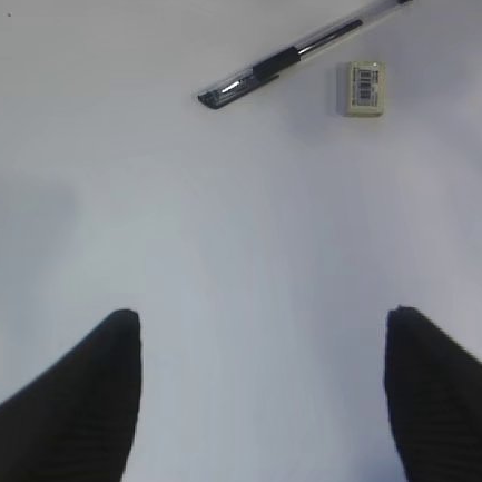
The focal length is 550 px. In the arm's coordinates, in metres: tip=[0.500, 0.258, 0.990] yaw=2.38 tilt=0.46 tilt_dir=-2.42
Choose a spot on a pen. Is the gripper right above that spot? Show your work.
Pen: pixel (256, 76)
Going straight down, the gripper lands at: (243, 286)
Gap right in the image: about 0.007 m
Gap up in the image: about 0.129 m
Image right, in the arm's axes = (cos(yaw), sin(yaw)) = (cos(2.38), sin(2.38)) = (-0.724, 0.690)
Image up, in the arm's axes = (-sin(yaw), cos(yaw)) = (-0.690, -0.724)
Move = gap right * image right + gap up * image up = 0.007 * (-0.724, 0.690) + 0.129 * (-0.690, -0.724) = (-0.094, -0.089) m
Target = tip + move = (0.500, 0.258) + (-0.094, -0.089) = (0.406, 0.169) m
Length of the move = sqrt((-0.094)^2 + (-0.089)^2) = 0.129 m
Lined up (within 0.02 m)? 0.129 >= 0.02, so no
